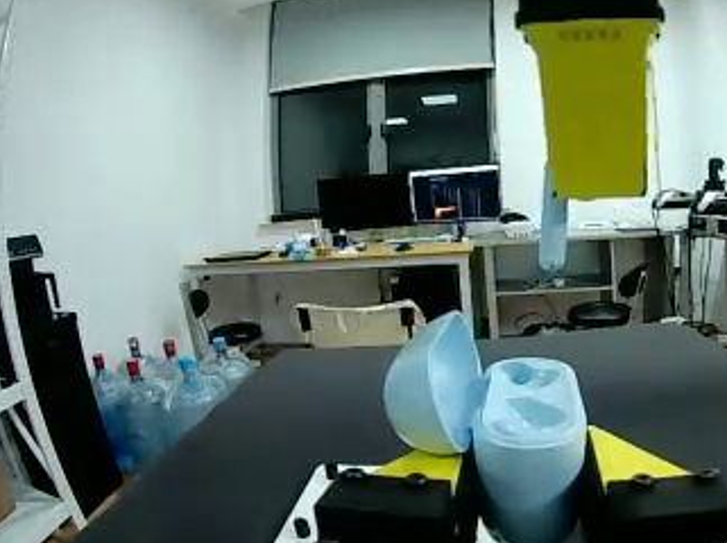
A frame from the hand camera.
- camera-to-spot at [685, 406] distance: 0.39 meters
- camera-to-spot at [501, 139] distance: 2.77 meters
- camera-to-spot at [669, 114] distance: 2.40 meters
